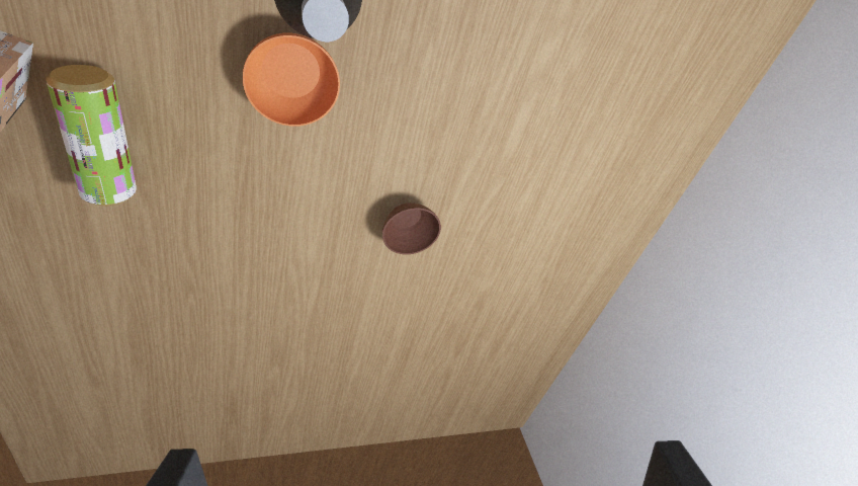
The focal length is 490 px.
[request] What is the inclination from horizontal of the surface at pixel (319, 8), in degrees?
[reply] roughly 0 deg
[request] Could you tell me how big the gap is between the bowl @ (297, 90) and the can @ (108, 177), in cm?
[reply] roughly 11.6 centimetres
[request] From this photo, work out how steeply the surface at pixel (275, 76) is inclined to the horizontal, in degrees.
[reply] roughly 0 deg
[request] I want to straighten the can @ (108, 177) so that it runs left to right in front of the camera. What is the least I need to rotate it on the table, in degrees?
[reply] roughly 78 deg
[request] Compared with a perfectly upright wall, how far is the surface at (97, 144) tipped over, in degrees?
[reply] roughly 71 deg
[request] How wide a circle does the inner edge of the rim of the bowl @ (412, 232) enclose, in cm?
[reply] roughly 7.6 centimetres
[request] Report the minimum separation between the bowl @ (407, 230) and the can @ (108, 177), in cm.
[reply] roughly 28.6 centimetres
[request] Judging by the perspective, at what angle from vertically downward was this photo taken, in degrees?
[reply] roughly 44 deg
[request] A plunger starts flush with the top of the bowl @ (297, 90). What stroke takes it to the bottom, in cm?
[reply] roughly 3.1 centimetres
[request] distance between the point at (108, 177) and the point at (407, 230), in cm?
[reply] roughly 36.0 centimetres
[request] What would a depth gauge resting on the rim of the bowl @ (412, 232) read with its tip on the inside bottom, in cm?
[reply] roughly 3.5 centimetres
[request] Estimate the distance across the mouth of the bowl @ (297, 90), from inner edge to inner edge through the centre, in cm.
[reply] roughly 9.1 centimetres
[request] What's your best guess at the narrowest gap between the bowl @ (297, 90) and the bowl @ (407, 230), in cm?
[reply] roughly 16.1 centimetres
